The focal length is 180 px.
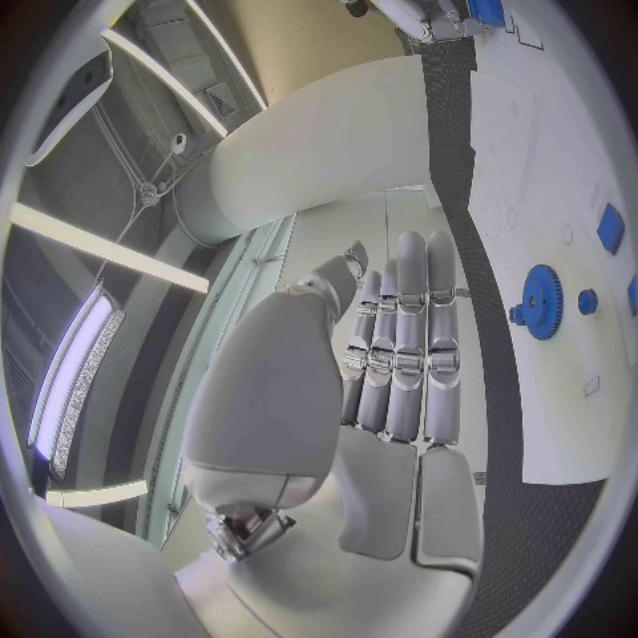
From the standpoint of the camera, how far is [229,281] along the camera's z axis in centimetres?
146.4

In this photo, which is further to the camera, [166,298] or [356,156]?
[166,298]

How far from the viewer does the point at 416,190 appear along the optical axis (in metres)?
1.233

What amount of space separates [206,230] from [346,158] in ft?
4.395

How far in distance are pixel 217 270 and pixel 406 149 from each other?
5.110 feet

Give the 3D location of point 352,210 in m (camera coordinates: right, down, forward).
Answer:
(0.251, -0.723, 1.371)

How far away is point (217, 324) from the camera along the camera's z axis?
1350mm

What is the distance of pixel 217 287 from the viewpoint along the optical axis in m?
1.357

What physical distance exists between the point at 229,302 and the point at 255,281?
0.288 metres

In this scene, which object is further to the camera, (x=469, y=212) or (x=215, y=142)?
(x=215, y=142)

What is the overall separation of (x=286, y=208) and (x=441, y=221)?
1090mm

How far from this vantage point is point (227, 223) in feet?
4.427

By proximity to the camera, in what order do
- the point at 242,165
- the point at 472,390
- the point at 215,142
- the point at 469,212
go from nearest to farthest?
the point at 469,212 < the point at 472,390 < the point at 242,165 < the point at 215,142

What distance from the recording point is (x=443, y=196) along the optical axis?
1.463 feet

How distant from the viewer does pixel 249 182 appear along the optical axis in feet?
3.519

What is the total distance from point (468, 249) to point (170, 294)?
179.4cm

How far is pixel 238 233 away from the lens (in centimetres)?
145.4

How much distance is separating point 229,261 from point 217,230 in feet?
0.870

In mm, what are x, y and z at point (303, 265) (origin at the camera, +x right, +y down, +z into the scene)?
(-134, -317, 1268)

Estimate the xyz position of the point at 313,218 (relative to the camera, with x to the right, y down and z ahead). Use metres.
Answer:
(-0.084, -0.726, 1.512)

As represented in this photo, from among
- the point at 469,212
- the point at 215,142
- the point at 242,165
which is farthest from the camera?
the point at 215,142

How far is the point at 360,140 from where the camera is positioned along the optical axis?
754 millimetres

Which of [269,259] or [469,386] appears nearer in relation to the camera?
[469,386]
